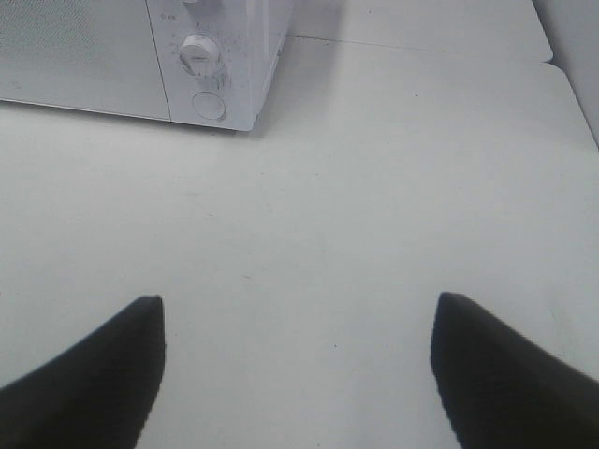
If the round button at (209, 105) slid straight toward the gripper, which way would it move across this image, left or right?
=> Right
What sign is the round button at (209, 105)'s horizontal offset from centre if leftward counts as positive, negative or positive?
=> Positive
